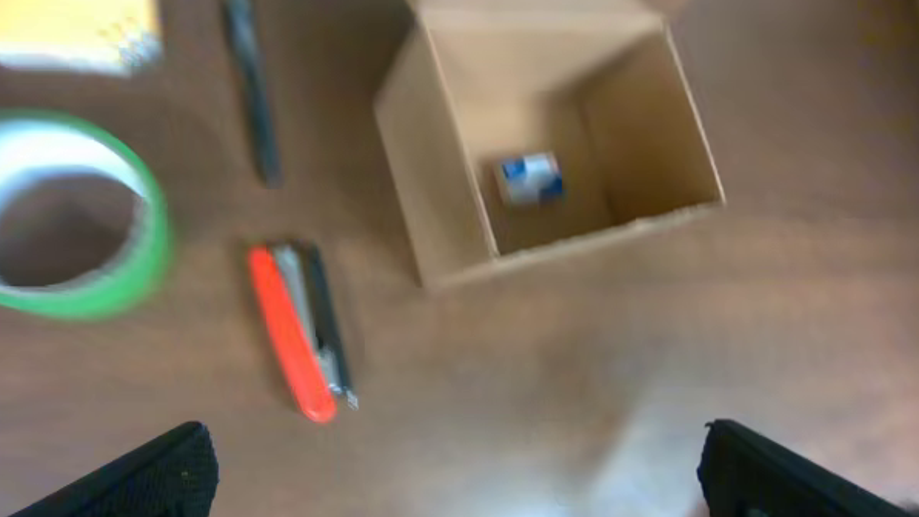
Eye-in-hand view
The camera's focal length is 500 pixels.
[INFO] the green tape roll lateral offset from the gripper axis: left: 205 mm
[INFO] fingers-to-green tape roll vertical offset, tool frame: up: 23 mm
